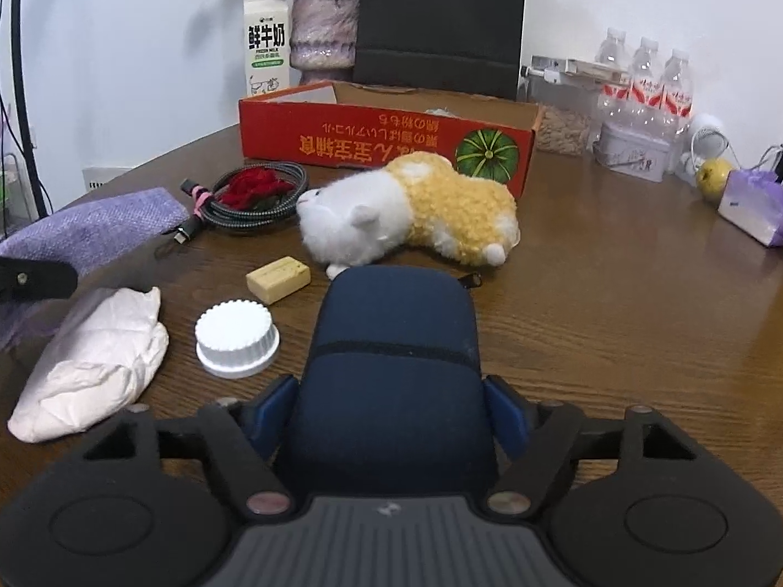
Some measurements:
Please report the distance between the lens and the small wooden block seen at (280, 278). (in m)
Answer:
0.216 m
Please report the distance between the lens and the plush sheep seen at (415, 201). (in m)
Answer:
0.242 m
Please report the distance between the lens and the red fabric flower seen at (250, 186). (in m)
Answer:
0.282 m
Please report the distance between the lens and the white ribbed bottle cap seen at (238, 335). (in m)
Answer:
0.171 m
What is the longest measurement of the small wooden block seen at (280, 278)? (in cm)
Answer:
3.4 cm
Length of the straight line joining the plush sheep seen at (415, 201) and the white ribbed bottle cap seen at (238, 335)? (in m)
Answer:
0.131 m
